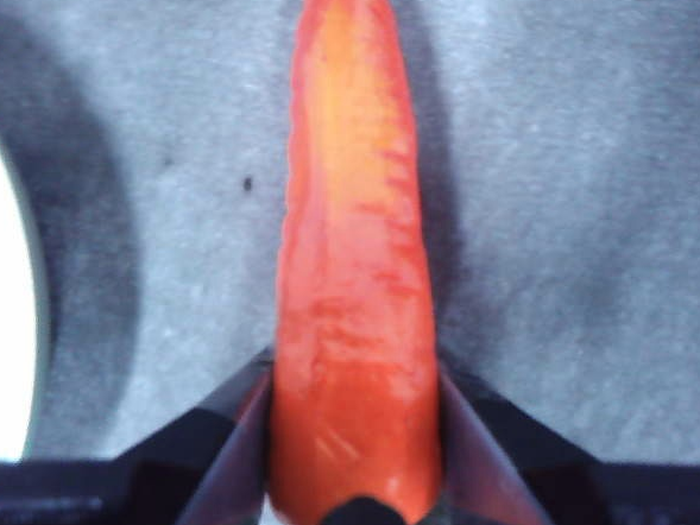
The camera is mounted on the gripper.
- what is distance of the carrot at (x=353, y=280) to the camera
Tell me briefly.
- Estimated at 10.2 centimeters.
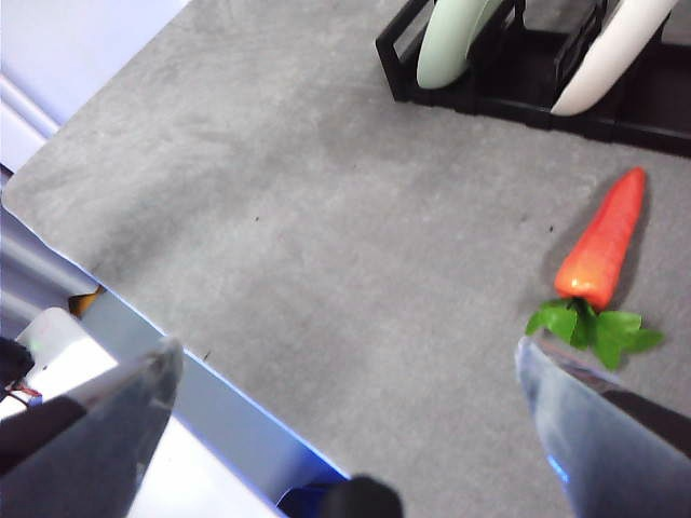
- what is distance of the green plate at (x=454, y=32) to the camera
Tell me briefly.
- Estimated at 40.5 centimeters.
